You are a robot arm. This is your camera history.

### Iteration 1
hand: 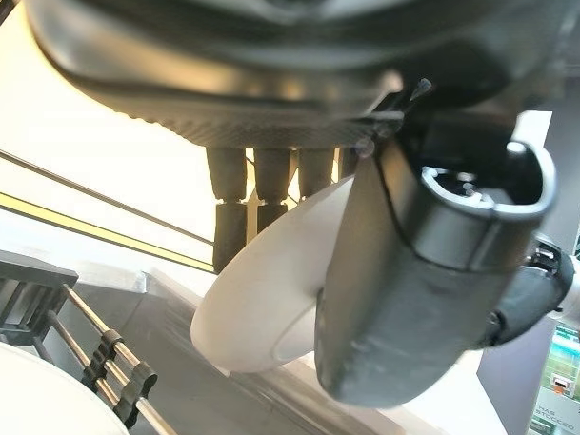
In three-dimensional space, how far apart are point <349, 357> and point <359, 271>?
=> 2.6 cm
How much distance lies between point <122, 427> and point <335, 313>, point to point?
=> 20.4 cm
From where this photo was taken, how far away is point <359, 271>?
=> 6.6 cm

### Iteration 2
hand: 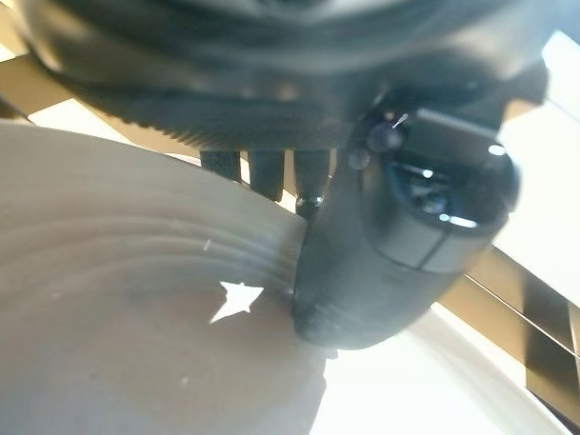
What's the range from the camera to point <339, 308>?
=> 7.3 cm
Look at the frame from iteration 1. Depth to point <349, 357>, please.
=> 7.5 cm
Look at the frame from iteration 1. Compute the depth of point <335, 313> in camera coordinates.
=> 7.8 cm
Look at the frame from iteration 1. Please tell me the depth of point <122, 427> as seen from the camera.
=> 19.1 cm
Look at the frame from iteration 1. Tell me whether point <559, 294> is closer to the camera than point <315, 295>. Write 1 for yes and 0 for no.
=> 0
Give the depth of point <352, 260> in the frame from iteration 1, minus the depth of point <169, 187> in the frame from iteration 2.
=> -3.3 cm
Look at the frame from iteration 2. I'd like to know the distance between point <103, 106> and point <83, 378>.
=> 7.5 cm
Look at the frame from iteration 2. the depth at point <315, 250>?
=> 7.4 cm
